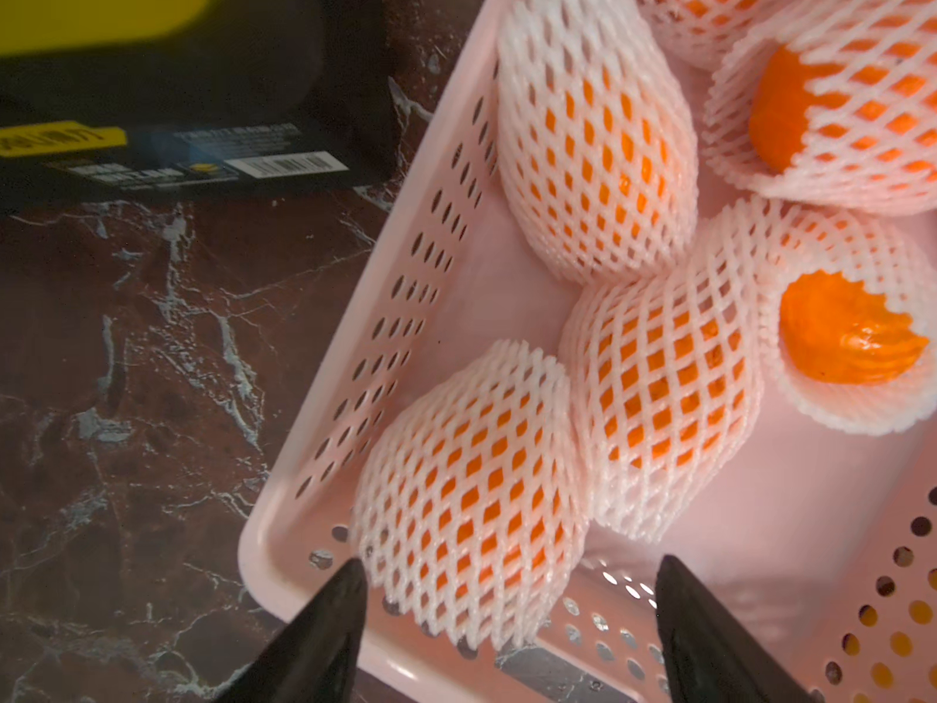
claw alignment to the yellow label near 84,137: 13.7 cm left; 8.8 cm up
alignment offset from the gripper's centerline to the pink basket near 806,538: 14.9 cm right; 7.9 cm down
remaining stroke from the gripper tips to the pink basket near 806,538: 7.3 cm
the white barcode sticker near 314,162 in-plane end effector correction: 7.8 cm left; 8.0 cm up
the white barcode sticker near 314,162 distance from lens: 15.7 cm
